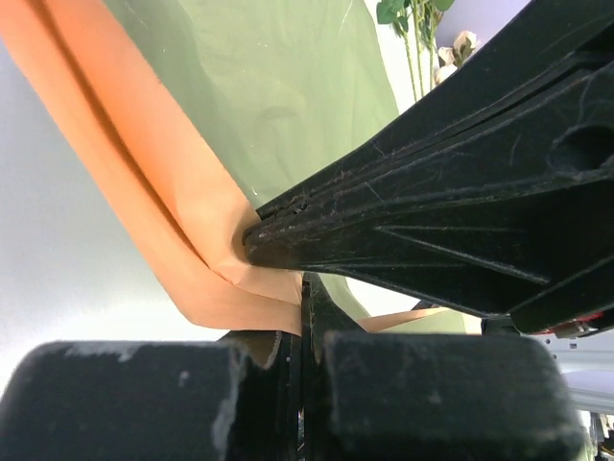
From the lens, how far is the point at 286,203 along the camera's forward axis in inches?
3.87

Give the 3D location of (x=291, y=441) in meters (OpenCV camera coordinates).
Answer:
(-0.003, 0.042, 0.075)

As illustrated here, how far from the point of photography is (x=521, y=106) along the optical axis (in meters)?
0.071

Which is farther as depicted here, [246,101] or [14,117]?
[246,101]

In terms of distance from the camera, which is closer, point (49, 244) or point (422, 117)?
point (422, 117)

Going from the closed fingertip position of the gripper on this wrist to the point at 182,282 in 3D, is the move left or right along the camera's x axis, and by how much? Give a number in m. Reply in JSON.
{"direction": "left", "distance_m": 0.031}

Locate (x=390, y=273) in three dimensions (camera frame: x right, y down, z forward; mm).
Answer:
(24, 12, 108)

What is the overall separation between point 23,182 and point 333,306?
18.3cm

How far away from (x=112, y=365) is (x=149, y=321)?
0.743ft

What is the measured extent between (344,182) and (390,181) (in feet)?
0.038

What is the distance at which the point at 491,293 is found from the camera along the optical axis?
0.110 metres

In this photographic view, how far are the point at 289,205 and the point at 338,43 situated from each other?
0.396 metres

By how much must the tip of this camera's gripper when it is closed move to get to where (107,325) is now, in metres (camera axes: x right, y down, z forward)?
(-0.113, 0.036, 0.069)

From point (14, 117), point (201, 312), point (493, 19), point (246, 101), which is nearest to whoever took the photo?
point (201, 312)

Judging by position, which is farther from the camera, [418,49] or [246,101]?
[418,49]

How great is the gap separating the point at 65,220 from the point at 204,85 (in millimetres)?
135

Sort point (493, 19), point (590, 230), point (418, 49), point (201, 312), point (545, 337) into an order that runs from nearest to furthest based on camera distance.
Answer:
point (590, 230)
point (201, 312)
point (545, 337)
point (418, 49)
point (493, 19)

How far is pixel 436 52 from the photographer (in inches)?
28.57

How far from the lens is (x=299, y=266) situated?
10.7 cm

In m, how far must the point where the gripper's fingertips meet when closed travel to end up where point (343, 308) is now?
0.262

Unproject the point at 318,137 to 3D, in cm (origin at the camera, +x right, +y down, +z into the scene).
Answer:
(1.2, -9.9, 39.3)

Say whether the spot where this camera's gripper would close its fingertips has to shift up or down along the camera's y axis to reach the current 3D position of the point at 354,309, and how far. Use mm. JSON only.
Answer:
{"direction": "down", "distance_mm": 67}

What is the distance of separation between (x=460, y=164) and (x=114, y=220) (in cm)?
21.1

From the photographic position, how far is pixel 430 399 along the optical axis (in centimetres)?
3.1

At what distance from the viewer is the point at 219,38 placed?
287mm

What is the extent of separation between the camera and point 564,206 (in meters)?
0.085

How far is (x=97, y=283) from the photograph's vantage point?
0.216 m
